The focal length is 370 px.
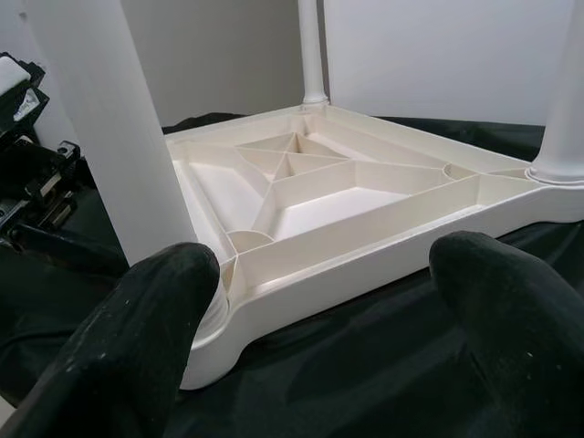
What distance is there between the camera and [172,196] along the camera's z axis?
19.0 centimetres

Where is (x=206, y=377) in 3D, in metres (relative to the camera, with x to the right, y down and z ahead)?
(-0.053, 0.100, 0.225)

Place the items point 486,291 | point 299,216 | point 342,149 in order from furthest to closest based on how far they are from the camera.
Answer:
point 342,149, point 299,216, point 486,291

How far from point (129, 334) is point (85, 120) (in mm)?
127

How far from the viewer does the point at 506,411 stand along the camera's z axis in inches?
2.78

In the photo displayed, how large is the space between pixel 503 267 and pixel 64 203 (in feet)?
0.780

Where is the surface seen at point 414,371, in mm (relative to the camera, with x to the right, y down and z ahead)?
(74, 95, 221)

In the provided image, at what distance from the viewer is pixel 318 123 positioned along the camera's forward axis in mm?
683

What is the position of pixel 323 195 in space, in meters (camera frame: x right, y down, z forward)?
(0.035, -0.020, 0.415)

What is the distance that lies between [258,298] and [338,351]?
6.2 cm

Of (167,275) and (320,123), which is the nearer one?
(167,275)

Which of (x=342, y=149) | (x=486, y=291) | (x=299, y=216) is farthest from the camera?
(x=342, y=149)

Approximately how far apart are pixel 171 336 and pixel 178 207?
131 millimetres

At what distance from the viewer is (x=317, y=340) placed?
9.79 inches

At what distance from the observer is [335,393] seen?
21.3 centimetres

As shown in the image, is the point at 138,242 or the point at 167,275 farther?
the point at 138,242

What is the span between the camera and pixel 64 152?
225 mm

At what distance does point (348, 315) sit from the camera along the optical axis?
266 millimetres

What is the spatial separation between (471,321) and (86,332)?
78 mm

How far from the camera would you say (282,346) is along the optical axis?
0.812 ft

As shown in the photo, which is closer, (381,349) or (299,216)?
(381,349)

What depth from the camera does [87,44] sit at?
0.471 ft

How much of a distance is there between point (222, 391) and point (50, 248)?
0.439 ft
